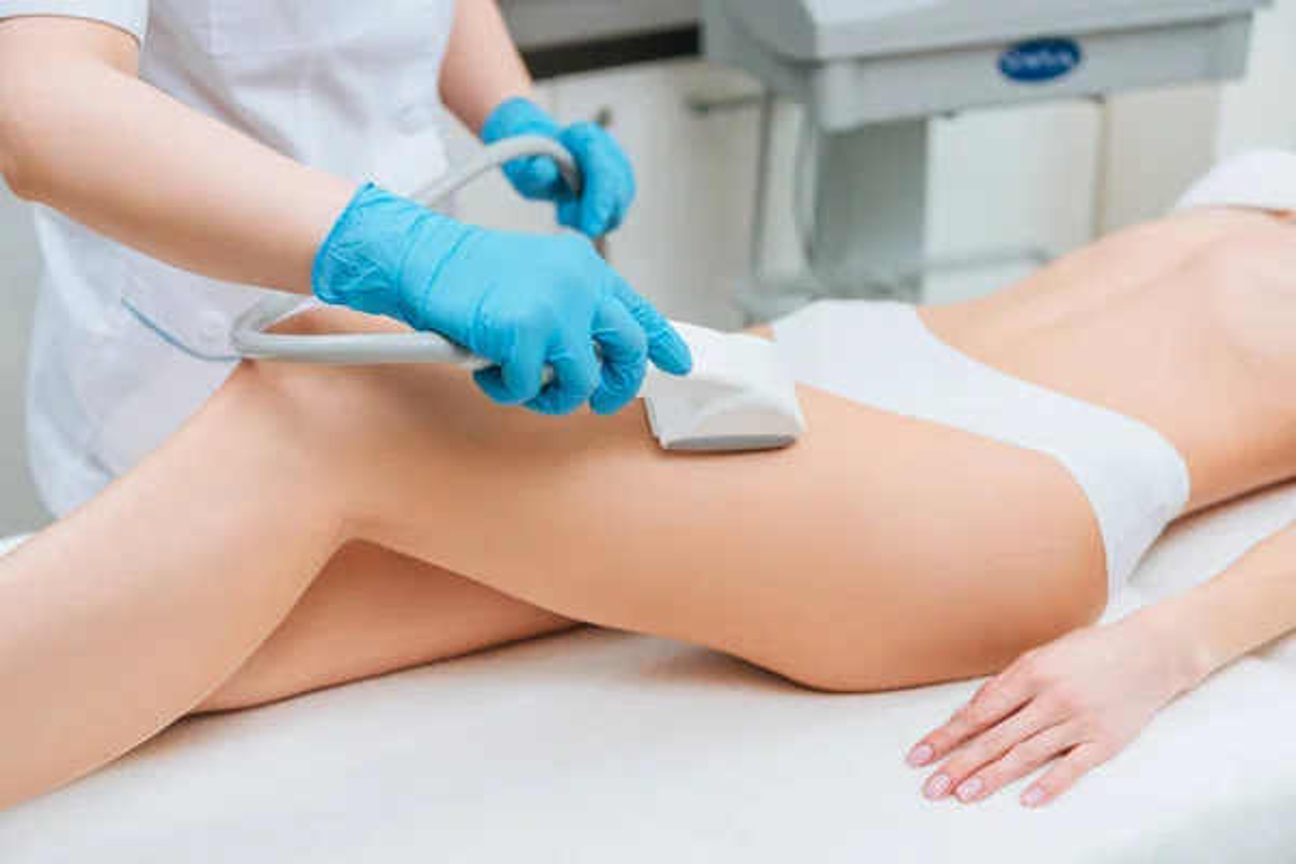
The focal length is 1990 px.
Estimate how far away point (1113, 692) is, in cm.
106.5
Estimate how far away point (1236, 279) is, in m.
1.29
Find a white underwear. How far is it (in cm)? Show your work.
Pixel: (994, 413)
Edge pixels: (795, 314), (1180, 508)
Size in pixels = sqrt((1180 - 795)^2 + (508 - 314)^2) = 431 px
Physical size ≈ 26.0 cm
Distance = focal length * physical size / size in pixels = 1990 * 26.0 / 431 = 120.0 cm
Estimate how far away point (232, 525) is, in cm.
98.7
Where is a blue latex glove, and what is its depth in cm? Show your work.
Pixel: (502, 303)
Edge pixels: (329, 234), (683, 372)
Size in pixels = sqrt((683 - 329)^2 + (372 - 234)^2) = 380 px
Physical size ≈ 18.5 cm
Distance = focal length * physical size / size in pixels = 1990 * 18.5 / 380 = 96.9 cm
